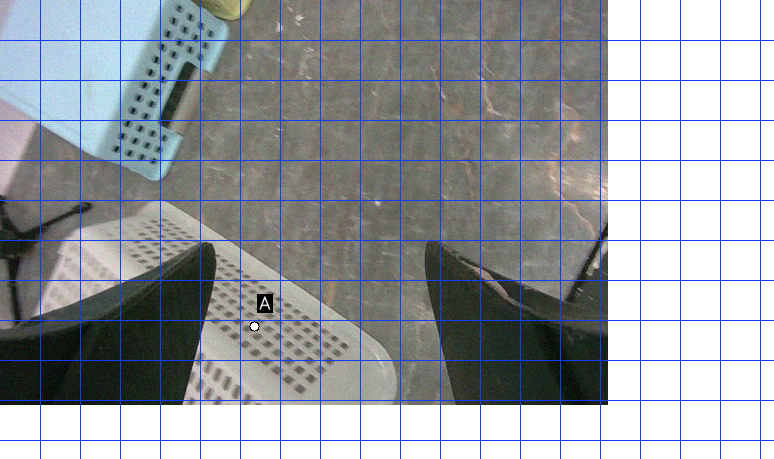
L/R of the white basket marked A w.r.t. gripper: left
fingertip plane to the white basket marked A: 28 millimetres
